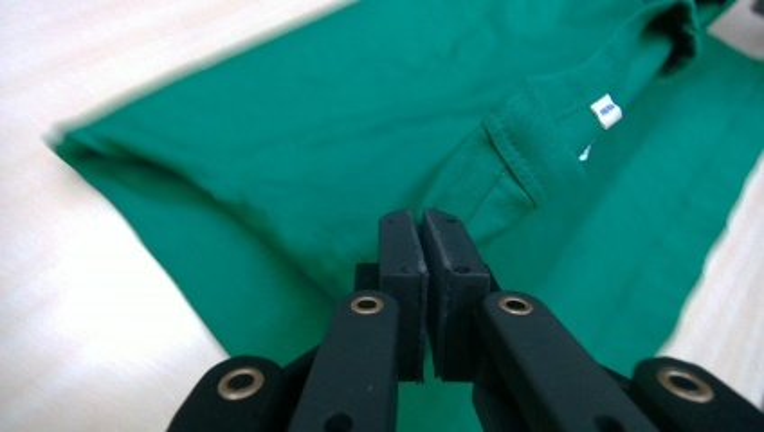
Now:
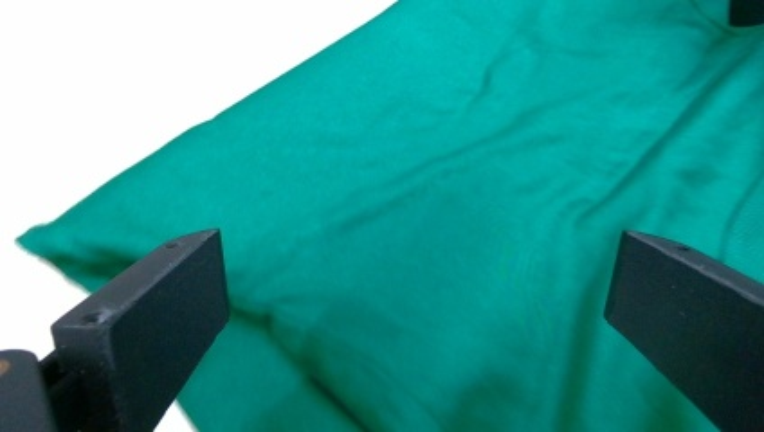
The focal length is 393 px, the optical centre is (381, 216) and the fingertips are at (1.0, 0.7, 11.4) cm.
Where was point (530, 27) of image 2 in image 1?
[496, 15]
